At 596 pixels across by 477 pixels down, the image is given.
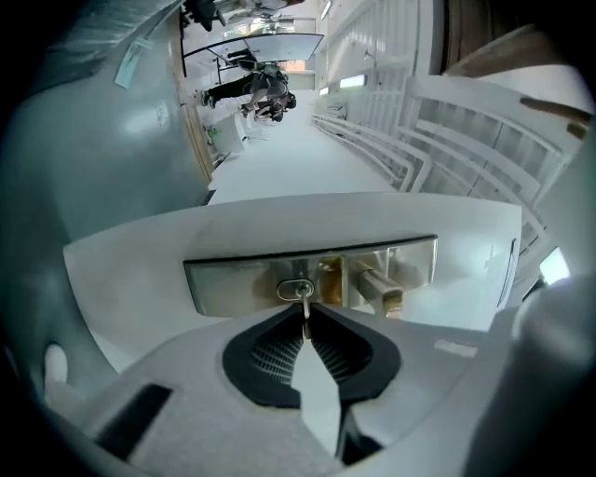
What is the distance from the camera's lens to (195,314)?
0.128 m

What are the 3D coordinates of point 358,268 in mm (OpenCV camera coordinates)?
(55, 30, 128)

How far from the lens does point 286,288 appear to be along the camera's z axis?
125 millimetres

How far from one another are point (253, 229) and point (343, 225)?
0.076 metres

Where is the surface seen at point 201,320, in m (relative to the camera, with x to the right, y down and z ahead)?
(-0.117, 0.100, 0.132)

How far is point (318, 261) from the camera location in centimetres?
12.7

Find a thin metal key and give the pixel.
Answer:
[305,310]

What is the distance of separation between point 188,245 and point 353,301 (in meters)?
0.170

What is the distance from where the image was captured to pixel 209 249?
0.370 feet

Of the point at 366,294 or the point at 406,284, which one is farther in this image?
the point at 406,284

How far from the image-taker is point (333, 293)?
0.423ft

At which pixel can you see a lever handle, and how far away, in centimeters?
(376, 288), 10.9 centimeters

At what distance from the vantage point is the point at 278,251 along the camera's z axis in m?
0.117

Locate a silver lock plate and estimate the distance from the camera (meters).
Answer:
[232, 281], 0.125 meters

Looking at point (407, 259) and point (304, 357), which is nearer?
point (407, 259)

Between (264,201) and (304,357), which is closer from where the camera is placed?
(264,201)

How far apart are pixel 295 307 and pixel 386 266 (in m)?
0.101

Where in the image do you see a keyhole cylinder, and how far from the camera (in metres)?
(295, 290), 0.125 metres

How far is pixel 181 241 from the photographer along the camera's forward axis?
11.1 cm

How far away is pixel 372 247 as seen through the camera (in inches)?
4.99

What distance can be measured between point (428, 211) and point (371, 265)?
3.86 inches
